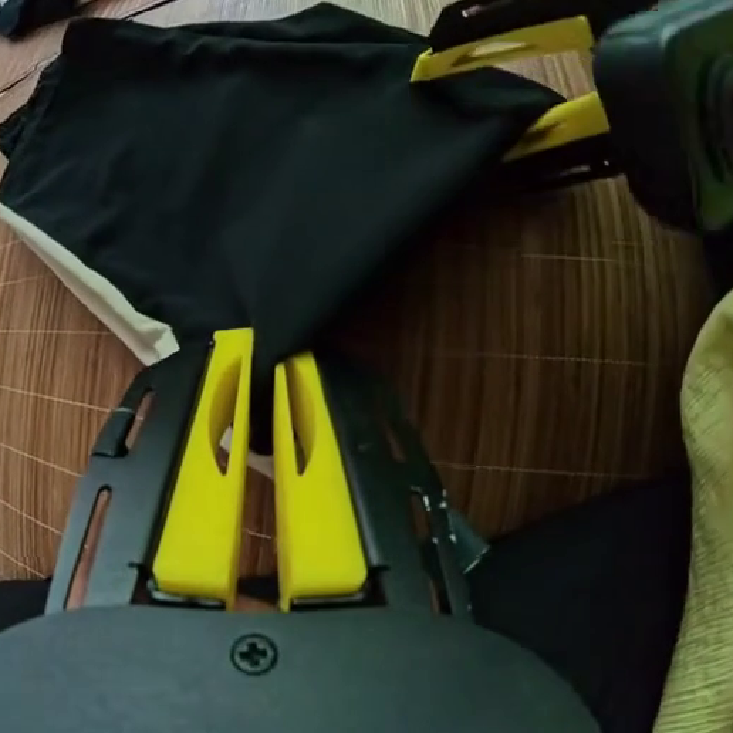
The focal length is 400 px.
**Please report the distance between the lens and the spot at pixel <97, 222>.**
278 mm

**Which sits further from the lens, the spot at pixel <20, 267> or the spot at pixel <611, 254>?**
the spot at pixel <20, 267>

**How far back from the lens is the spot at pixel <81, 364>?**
323 mm

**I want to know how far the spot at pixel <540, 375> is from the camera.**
260 mm

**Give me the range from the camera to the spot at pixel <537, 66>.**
261 mm

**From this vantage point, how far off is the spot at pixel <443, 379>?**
270 mm

